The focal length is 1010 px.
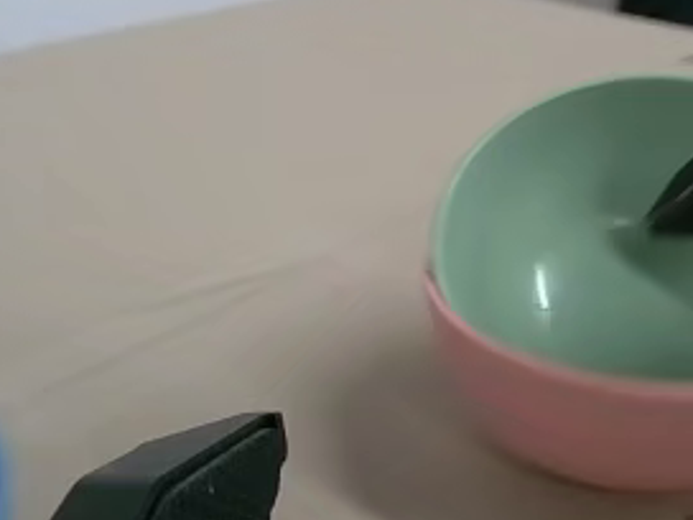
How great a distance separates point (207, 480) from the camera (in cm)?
8.3

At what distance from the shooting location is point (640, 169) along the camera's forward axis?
12.87 inches

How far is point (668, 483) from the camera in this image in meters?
0.273

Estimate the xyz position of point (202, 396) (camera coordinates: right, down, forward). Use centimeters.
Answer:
(-4.8, 4.7, 35.6)

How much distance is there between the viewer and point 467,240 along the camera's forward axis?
313mm

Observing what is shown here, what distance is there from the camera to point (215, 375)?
0.368 m

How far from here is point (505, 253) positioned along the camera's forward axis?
1.060 ft

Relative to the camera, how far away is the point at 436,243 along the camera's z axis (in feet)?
0.989

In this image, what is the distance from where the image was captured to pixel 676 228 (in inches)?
11.79

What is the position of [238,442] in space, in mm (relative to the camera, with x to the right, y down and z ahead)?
(-10, 17, 94)

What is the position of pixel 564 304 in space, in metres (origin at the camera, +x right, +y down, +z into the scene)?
(0.071, 0.014, 0.323)

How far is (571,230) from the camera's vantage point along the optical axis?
13.03 inches
